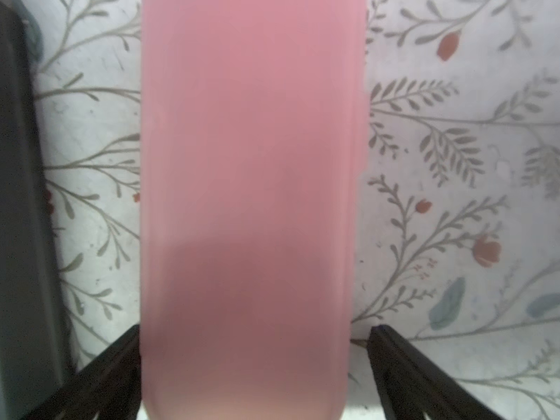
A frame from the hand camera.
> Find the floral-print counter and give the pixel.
(473, 145)
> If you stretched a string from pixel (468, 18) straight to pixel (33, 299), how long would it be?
roughly 0.199 m
